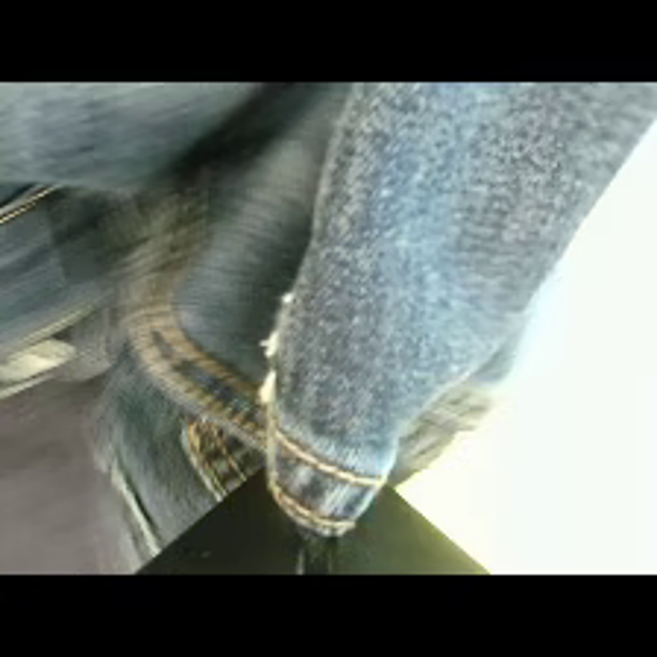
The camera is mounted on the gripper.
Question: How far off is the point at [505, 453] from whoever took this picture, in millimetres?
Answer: Roughly 402 millimetres from the viewpoint.

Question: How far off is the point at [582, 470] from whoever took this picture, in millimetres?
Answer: Roughly 414 millimetres from the viewpoint.

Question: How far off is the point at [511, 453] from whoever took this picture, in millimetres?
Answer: Roughly 403 millimetres from the viewpoint.

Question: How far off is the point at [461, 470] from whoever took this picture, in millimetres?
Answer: Roughly 402 millimetres from the viewpoint.

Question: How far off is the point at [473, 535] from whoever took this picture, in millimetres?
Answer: Roughly 411 millimetres from the viewpoint.

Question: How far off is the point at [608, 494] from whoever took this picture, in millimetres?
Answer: Roughly 421 millimetres from the viewpoint.

